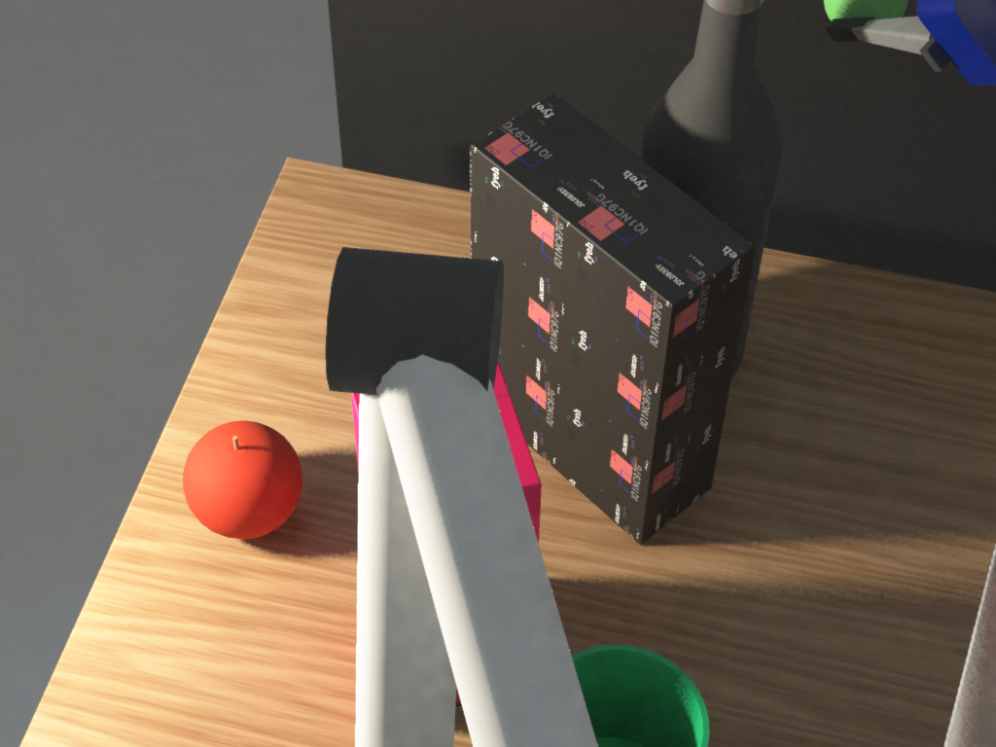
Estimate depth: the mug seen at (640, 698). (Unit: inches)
~36 inches
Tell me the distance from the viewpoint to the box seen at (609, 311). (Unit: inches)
~36 inches
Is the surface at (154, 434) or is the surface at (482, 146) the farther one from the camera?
The surface at (154, 434)
